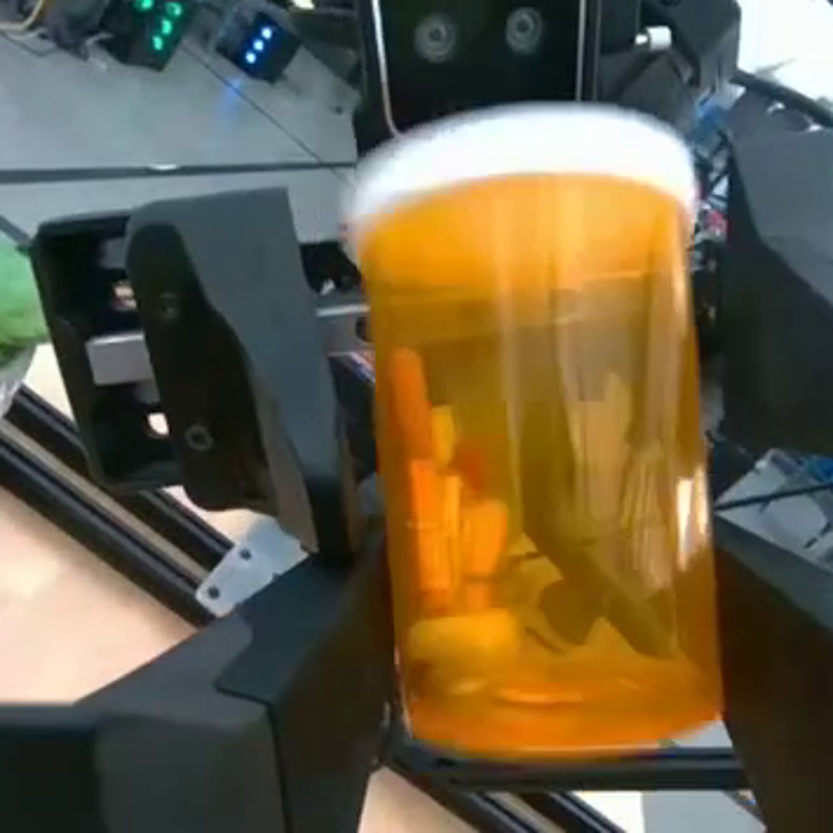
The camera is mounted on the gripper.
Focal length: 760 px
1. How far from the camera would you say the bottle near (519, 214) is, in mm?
86
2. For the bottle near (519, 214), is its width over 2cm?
yes
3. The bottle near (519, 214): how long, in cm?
7.3
